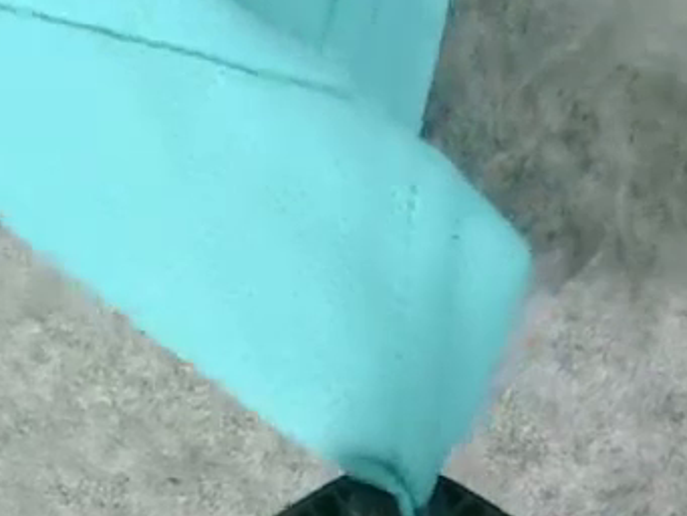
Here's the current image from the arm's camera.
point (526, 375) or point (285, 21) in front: Point (285, 21).
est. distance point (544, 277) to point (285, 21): 8.0 cm.
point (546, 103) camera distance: 20.0 cm.
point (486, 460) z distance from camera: 22.6 cm.
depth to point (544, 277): 21.1 cm.
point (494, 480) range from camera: 22.7 cm.
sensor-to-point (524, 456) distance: 22.4 cm.
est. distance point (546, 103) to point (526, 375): 6.5 cm.
